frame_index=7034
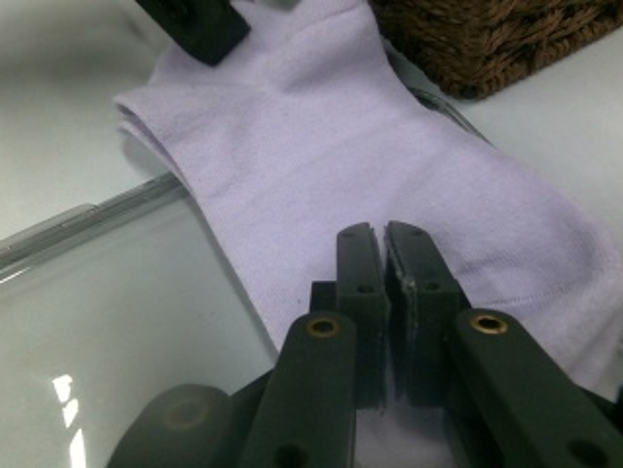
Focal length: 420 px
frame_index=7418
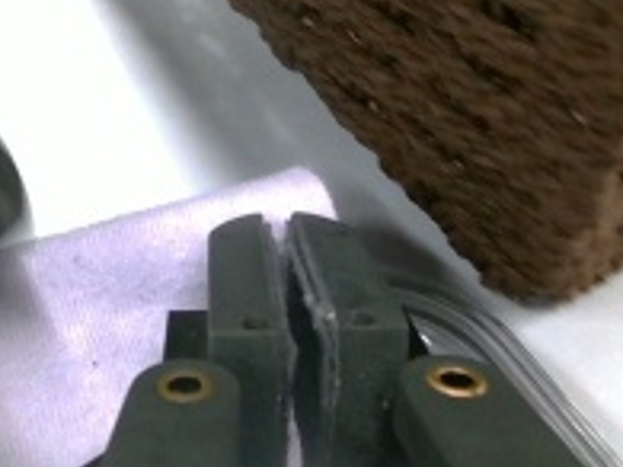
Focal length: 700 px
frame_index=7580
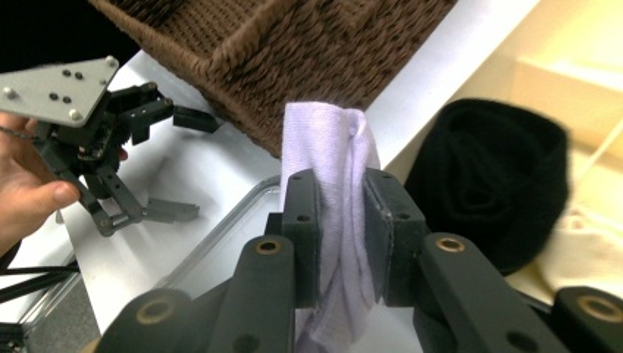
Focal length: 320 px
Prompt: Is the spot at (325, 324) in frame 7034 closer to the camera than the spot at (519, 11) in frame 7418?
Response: yep

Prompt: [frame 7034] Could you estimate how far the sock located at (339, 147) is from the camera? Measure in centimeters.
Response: 12.6

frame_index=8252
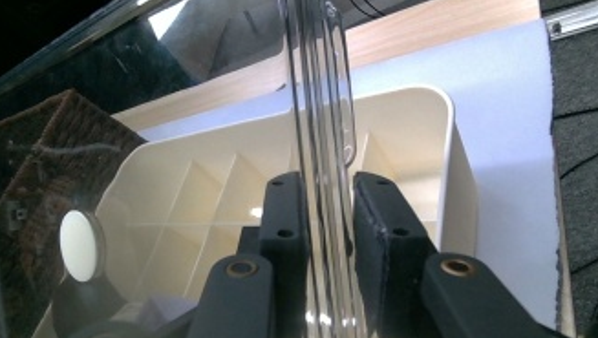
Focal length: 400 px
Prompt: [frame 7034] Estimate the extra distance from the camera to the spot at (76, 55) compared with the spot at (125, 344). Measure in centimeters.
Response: 7.7

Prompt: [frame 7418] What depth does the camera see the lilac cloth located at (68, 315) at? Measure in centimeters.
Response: 8.9

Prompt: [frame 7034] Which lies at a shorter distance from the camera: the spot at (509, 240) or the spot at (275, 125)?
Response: spot at (509, 240)

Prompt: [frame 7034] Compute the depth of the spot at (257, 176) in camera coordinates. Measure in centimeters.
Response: 12.6

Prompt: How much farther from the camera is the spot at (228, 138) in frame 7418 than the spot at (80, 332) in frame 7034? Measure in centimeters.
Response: 3.7

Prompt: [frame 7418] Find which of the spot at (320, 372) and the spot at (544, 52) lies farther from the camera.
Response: spot at (544, 52)

